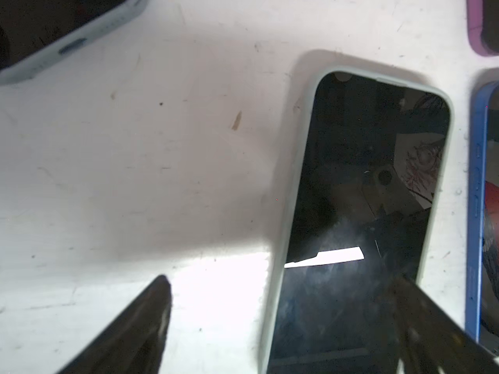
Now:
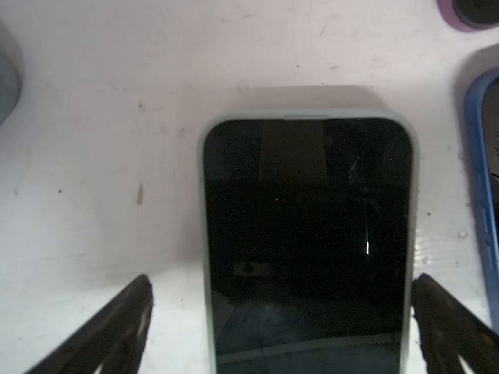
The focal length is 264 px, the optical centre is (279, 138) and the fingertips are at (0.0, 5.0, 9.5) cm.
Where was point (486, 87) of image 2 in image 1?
[492, 91]
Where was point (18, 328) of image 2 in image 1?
[70, 237]
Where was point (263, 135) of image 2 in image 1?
[345, 94]
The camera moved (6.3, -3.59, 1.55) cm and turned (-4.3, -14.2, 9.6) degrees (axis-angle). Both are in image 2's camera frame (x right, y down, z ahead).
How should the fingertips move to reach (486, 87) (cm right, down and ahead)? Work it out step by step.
In image 1: (492, 91)
Lens distortion: small
Without the rotation = (492, 91) rotated by (4.3, 14.2, -9.6) degrees = (621, 0)
Parallax in x = 621 - 486 = 135 px
Pixels from centre = 621 - 279 = 342 px
Depth = (focal length * move right - pixels from centre * move ahead) / parallax = (264 * 6.3 - 342 * 1.55) / 135 = (1663.2 - 530.1) / 135 = 1133.1 / 135 = 8.4 cm
Right of the camera = (x - centre x) * depth / focal length = (486 - 279) * 8.4 / 264 = 6.6 cm
Down from the camera = (y - centre y) * depth / focal length = (87 - 138) * 8.4 / 264 = -1.6 cm
Offset = (right, down, depth) - fingertips = (6.6, -1.6, 8.4) - (0.0, 5.0, 9.5) = (6.6, -6.6, -1.1) cm
Between the fingers? no
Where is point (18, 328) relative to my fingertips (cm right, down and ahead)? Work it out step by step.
In image 1: (70, 237)
Lens distortion: small
Without the rotation = (70, 237) rotated by (4.3, 14.2, -9.6) degrees = (178, 227)
Parallax in x = 178 - 18 = 160 px
Pixels from centre = 178 - 279 = -101 px
Depth = (focal length * move right - pixels from centre * move ahead) / parallax = (264 * 6.3 - (-101) * 1.55) / 160 = (1663.2 - (-156.55)) / 160 = 1819.75 / 160 = 11.4 cm
Right of the camera ≈ -11.3 cm
Down from the camera ≈ 7.7 cm
Offset = (right, down, depth) - fingertips = (-11.3, 7.7, 11.4) - (0.0, 5.0, 9.5) = (-11.3, 2.7, 1.9) cm
Between the fingers? no
